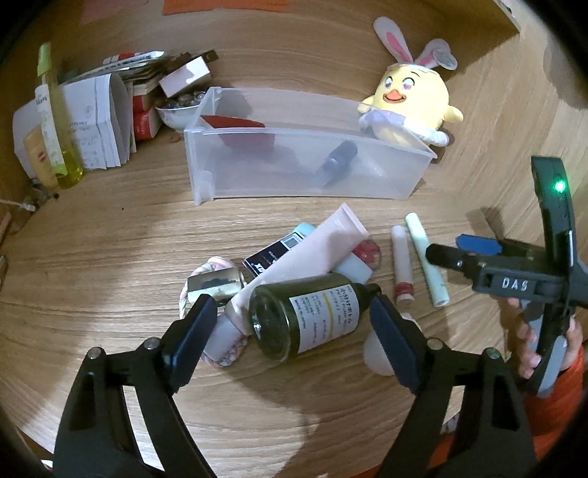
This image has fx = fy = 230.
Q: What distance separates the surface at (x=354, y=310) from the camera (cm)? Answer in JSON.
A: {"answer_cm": 11.4}
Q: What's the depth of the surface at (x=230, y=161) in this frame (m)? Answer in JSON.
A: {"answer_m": 0.178}
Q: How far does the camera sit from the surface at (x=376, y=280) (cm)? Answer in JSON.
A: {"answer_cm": 17.6}
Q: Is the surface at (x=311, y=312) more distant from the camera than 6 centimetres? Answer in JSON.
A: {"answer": true}
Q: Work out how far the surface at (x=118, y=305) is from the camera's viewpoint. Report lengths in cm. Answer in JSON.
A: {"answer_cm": 12.4}
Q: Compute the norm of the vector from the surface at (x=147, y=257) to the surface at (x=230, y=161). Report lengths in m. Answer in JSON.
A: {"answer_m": 0.106}
